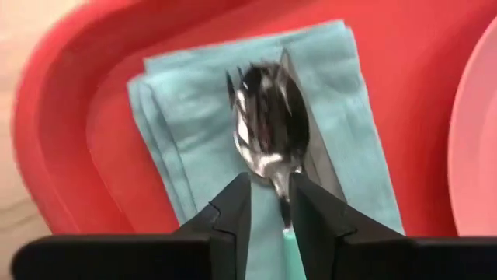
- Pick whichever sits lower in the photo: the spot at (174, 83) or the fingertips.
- the fingertips
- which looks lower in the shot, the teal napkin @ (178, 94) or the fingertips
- the fingertips
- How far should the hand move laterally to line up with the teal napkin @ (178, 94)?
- left: 4.6 cm
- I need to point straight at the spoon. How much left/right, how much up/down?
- left: 0.2 cm and up: 3.1 cm
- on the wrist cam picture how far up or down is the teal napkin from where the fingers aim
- up: 3.5 cm
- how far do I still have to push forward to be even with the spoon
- 3.6 cm
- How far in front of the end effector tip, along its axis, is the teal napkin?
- 3.1 cm
